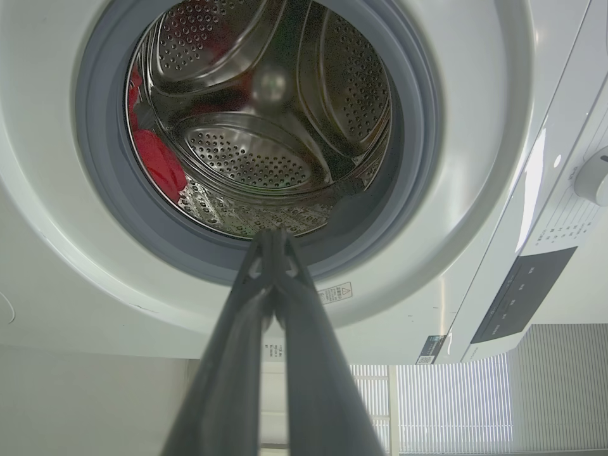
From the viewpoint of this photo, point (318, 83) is 612 millimeters away.
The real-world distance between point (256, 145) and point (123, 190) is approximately 408 millimeters.
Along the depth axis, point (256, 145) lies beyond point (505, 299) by 288 millimeters.
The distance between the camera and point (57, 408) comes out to 642 millimeters.
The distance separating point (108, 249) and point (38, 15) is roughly 245 millimeters.
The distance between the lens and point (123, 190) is 324 millimeters.
